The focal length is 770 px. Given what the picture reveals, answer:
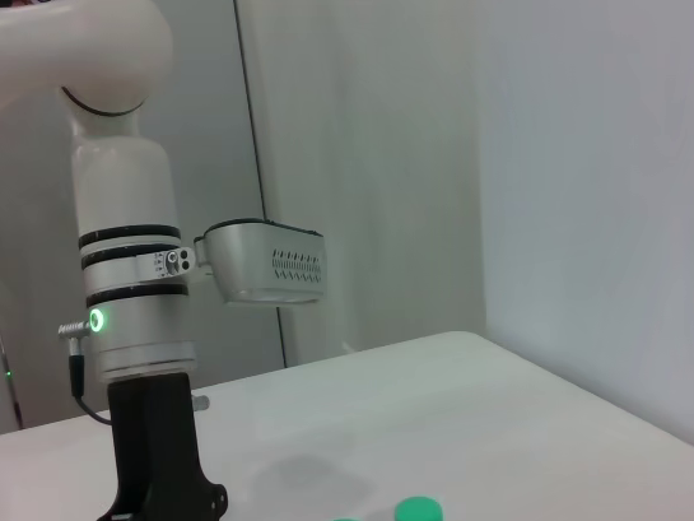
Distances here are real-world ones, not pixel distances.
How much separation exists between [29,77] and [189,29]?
1.433m

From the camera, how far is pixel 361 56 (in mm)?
1321

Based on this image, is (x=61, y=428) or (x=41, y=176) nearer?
(x=61, y=428)

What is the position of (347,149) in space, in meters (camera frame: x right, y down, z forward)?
(0.000, -0.204, 1.425)

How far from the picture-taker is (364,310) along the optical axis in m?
1.478

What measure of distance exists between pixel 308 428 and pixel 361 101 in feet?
2.657

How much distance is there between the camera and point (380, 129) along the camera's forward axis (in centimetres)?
130.4

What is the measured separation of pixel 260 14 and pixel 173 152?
363mm

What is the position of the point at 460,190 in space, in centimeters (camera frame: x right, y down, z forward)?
(16.4, -10.1, 111.5)

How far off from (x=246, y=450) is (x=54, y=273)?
1.252 metres

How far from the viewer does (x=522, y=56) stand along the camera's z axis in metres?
0.719

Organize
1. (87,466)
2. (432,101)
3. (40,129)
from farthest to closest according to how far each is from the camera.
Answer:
(40,129)
(432,101)
(87,466)

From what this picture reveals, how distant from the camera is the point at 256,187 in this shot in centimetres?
184.0

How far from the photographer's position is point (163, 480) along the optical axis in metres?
0.400

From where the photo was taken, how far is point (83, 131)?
438 mm

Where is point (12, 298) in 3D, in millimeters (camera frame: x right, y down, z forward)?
(-740, 85, 1724)

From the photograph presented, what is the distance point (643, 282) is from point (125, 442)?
0.423 metres

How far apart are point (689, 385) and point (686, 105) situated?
0.692 ft

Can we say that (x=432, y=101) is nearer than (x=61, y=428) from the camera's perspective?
No

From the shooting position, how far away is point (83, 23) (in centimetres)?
39.9

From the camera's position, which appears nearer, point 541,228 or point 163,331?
point 163,331

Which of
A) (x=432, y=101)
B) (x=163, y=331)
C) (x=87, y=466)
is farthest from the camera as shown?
(x=432, y=101)

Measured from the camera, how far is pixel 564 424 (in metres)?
0.632
